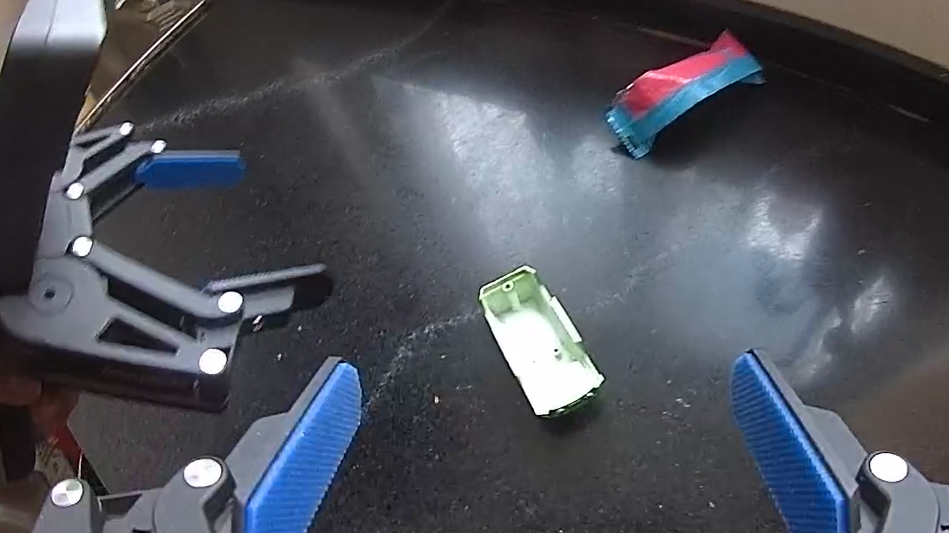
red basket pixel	can't see any red basket
